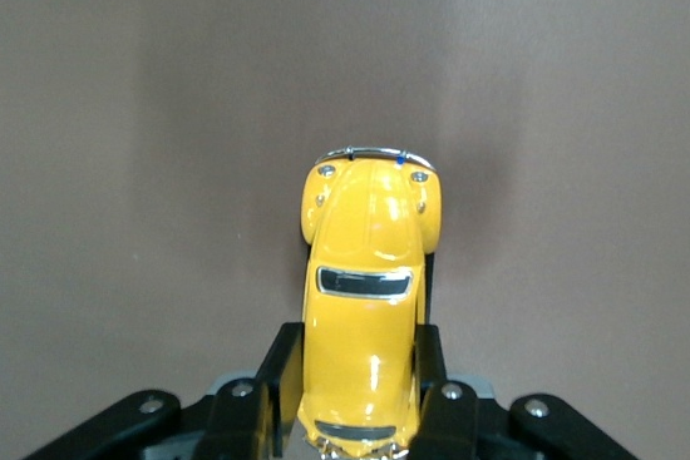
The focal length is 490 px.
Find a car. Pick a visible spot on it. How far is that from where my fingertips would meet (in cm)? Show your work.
Where the fingertips would meet: at (362, 352), depth ~ 16.4 cm
Car: at (370, 217), depth ~ 15.0 cm
Ahead = object depth - fingertip depth = 15.0 - 16.4 = -1.4 cm
Right of the fingertips ~ 0.3 cm
Down from the fingertips ~ -4.7 cm
Total distance = sqrt(ahead**2 + right**2 + down**2) = sqrt((-1.4)**2 + 0.3**2 + (-4.7)**2) = 4.9 cm
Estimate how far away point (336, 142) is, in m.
0.175
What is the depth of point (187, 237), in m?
0.179
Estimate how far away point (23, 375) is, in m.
0.184
